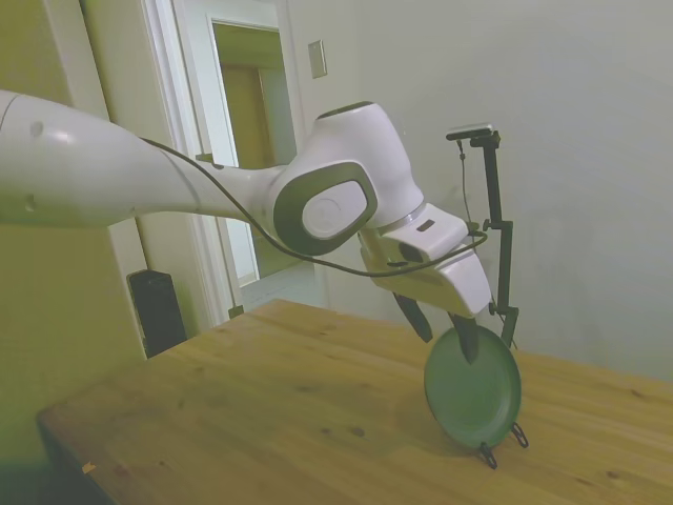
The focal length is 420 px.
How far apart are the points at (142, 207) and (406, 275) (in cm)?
30.7
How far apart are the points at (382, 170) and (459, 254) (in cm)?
11.8
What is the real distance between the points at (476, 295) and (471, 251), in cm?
4.6
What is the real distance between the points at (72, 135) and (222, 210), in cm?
18.9
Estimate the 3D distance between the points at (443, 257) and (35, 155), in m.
0.367
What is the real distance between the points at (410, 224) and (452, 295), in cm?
8.9
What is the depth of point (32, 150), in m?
0.315
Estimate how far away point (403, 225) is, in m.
0.454
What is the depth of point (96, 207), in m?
0.356
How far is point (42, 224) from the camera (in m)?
0.355
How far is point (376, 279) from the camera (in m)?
0.595
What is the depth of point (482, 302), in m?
0.443
